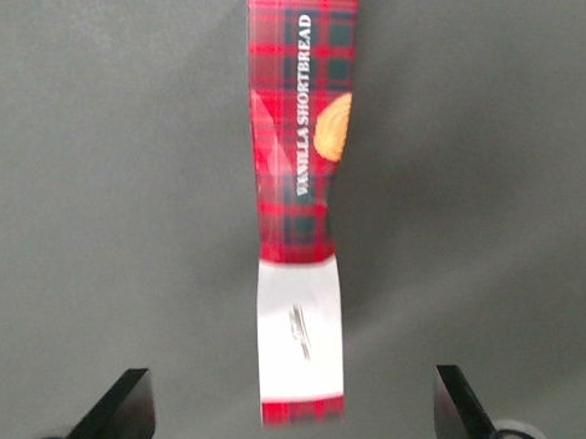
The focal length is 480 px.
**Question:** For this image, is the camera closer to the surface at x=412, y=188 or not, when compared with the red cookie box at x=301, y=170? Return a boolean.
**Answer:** False

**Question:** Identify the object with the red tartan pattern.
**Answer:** It is packaging for vanilla shortbread.

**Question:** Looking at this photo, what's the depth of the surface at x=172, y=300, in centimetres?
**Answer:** Roughly 31.8 cm

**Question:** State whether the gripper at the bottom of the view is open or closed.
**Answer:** The gripper is open, with its two fingers spread apart.

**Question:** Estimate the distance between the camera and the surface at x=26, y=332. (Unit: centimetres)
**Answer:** Roughly 31.8 cm

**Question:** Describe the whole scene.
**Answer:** A long, narrow piece of red tartan shortbread packaging with a white section near one end lies on a plain grey surface. Two dark gripper fingers show at the bottom left and bottom right of the view.

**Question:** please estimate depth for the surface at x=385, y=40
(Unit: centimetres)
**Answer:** Roughly 27.4 cm

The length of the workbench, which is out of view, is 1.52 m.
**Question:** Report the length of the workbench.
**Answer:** The workbench is 1.52 m long.

